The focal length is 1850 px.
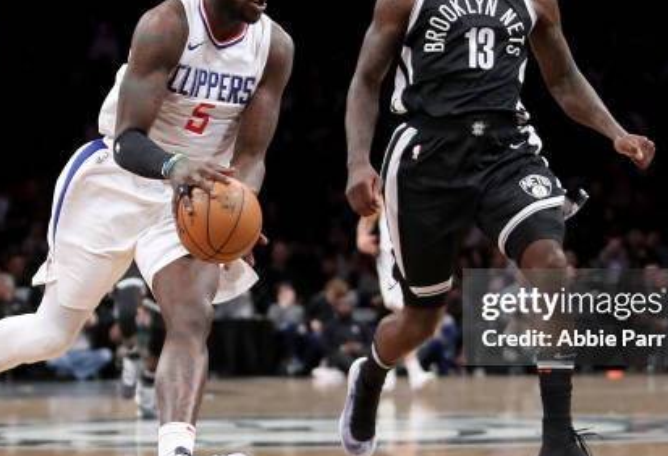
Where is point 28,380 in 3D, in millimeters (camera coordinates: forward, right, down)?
(18701, -3076, 1538)

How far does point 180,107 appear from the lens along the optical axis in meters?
6.64

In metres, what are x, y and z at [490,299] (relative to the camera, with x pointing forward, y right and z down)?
(19.11, 1.62, 0.74)

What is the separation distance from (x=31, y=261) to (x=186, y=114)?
43.5ft

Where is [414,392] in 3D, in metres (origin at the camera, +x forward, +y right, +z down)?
(15.81, 0.69, 1.40)

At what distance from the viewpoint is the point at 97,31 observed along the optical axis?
80.4ft

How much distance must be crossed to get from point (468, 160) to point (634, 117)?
1673cm

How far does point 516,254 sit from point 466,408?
21.6 ft

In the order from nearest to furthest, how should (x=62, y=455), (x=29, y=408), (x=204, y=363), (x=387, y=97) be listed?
(x=204, y=363) → (x=62, y=455) → (x=29, y=408) → (x=387, y=97)

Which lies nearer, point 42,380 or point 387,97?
point 42,380

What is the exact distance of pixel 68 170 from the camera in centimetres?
692

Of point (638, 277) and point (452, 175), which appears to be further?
point (638, 277)

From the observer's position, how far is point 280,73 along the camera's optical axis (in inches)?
268

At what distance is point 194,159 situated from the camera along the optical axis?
6.50 metres

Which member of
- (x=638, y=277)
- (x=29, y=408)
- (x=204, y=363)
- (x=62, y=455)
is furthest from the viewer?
(x=638, y=277)

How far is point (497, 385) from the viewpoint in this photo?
55.3 ft

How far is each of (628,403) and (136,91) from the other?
833 centimetres

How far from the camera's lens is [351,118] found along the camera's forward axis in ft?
23.4

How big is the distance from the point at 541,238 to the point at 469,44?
0.81 meters

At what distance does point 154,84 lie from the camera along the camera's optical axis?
21.2ft

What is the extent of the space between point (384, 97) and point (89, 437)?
14.4m

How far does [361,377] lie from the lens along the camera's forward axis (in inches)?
305
